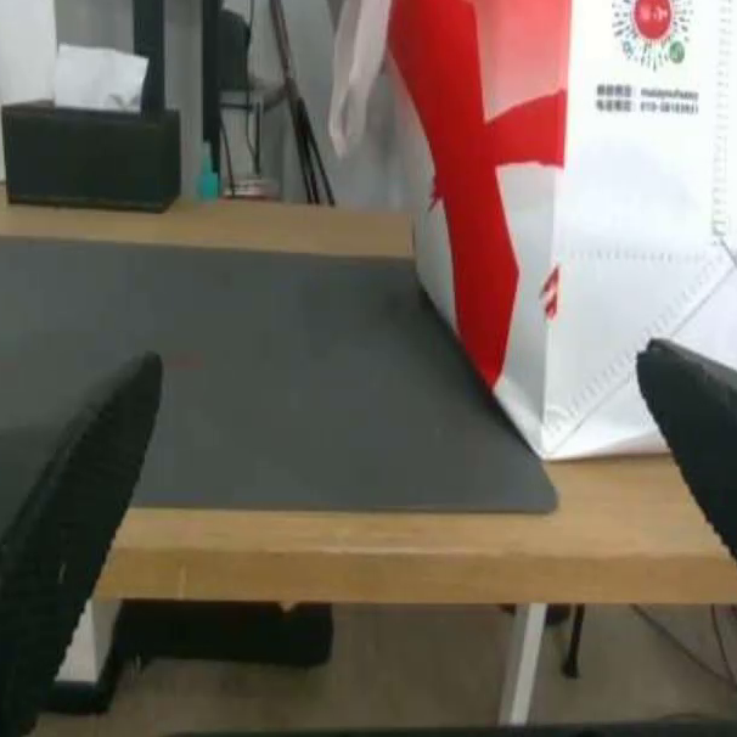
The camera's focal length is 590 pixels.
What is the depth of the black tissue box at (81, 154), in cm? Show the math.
True span ≈ 21.5 cm
Edges: (4, 150), (178, 161)
Span in the image = sqrt((178 - 4)^2 + (161 - 150)^2) = 174 px
Distance from the camera = focal length * true span / span in the image = 590 * 21.5 / 174 = 72.9 cm
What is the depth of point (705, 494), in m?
0.103
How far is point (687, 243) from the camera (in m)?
0.318
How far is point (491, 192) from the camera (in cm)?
33.7
